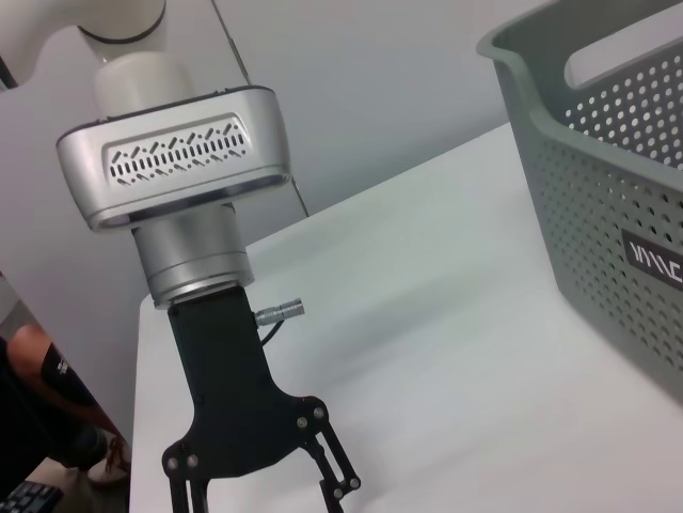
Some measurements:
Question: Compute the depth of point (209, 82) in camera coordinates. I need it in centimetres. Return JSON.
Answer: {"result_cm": 73.8}

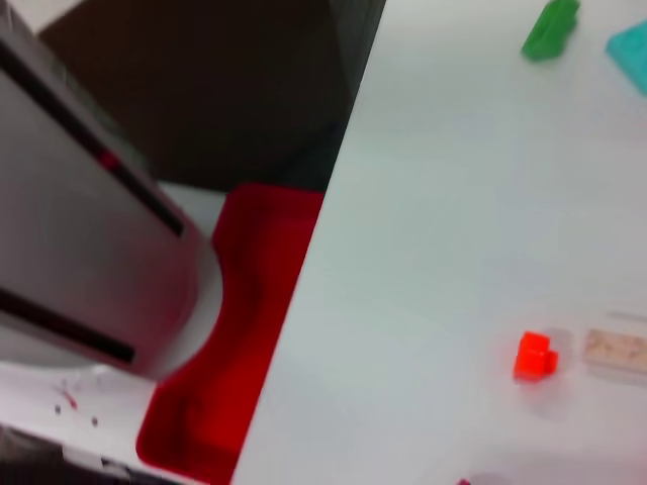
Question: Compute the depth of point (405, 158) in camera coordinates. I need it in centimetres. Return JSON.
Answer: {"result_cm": 28.9}

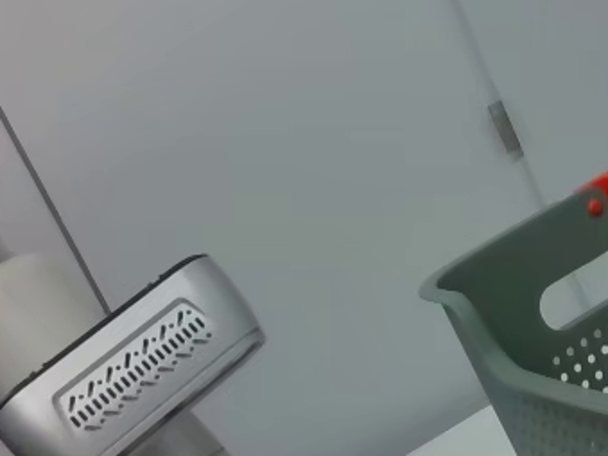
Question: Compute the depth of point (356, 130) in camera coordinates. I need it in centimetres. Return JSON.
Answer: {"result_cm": 89.2}

